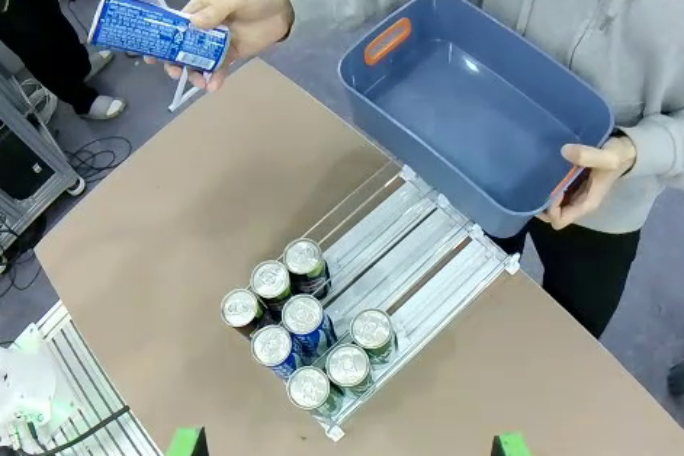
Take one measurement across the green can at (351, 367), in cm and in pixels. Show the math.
Actual span ≈ 4.8 cm
Edge pixels: (336, 383), (365, 355)
Span in the image = sqrt((365 - 336)^2 + (383 - 355)^2) = 40 px
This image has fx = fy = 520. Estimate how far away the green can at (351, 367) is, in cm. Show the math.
Depth = focal length * actual span / span in the image = 520 * 4.8 / 40 = 62.4 cm
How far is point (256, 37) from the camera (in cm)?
51.7
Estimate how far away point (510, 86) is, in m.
0.611
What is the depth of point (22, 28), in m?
1.446
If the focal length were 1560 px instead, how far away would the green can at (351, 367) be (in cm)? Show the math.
Depth = focal length * actual span / span in the image = 1560 * 4.8 / 40 = 187.2 cm
